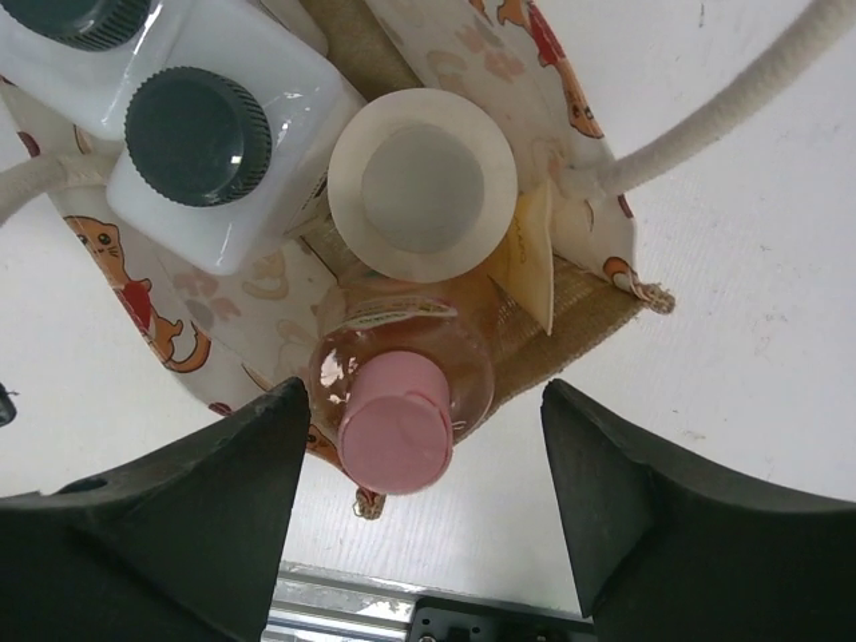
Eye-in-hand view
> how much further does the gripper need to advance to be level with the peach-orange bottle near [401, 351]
For the fingertips to be even with the peach-orange bottle near [401, 351], the arm must advance 1.4 centimetres.
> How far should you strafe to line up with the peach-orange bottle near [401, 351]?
The left/right displacement of the peach-orange bottle near [401, 351] relative to the tool tip is 0.7 centimetres left.
